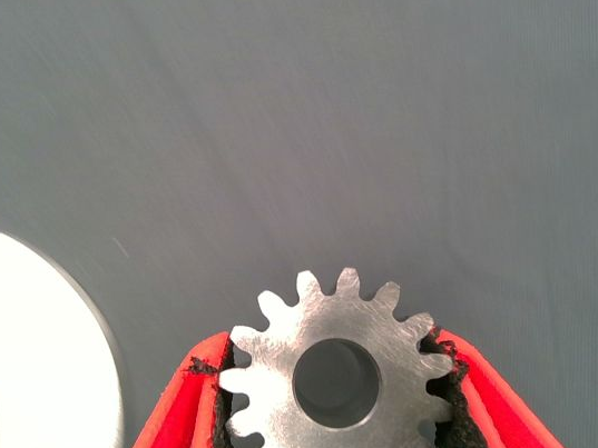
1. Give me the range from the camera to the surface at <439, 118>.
151 millimeters
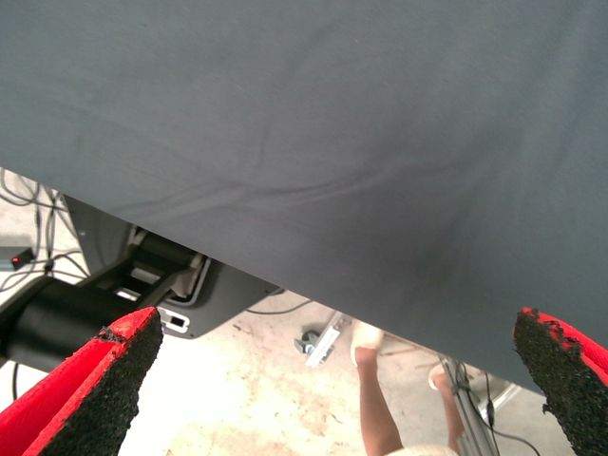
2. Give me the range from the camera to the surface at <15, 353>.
484 millimeters
